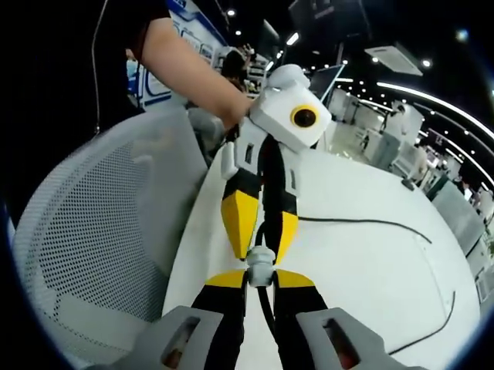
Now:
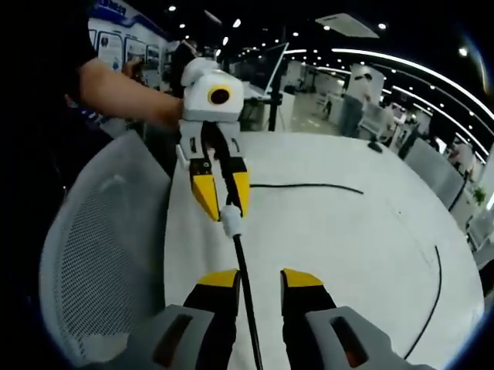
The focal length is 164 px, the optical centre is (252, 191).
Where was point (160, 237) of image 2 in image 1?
[179, 230]
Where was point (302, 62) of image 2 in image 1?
[347, 92]
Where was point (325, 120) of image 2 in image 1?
[360, 154]
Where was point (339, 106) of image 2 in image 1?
[376, 142]
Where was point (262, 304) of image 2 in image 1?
hidden
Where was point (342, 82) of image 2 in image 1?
[382, 119]
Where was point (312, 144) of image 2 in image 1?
[350, 173]
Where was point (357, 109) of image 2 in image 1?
[393, 147]
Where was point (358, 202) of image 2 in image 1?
[388, 237]
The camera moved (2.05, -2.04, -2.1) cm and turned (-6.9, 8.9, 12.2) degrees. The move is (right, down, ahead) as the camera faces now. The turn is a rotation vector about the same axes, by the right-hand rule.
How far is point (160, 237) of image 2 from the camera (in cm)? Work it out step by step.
In image 1: (179, 230)
Lens distortion: too large to triangulate
Depth ≈ 26.3 cm
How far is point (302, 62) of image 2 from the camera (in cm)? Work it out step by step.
In image 1: (347, 92)
Lens distortion: too large to triangulate
Depth ≈ 416.3 cm
